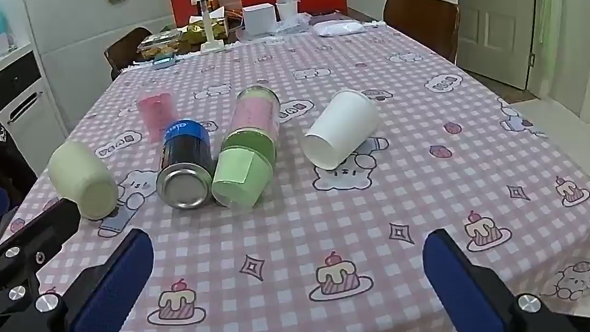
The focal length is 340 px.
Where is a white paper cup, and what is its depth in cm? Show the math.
Location: (350, 118)
Edge pixels: (315, 164), (367, 97)
Apparent span = sqrt((367 - 315)**2 + (164 - 97)**2) = 85 px
Physical span ~ 10.6 cm
Depth = focal length * physical span / apparent span = 340 * 10.6 / 85 = 42.4 cm
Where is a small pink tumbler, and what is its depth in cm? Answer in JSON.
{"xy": [157, 110], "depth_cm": 50.3}
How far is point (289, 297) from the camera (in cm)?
26.6
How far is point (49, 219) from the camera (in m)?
0.122
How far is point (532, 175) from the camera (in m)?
0.336
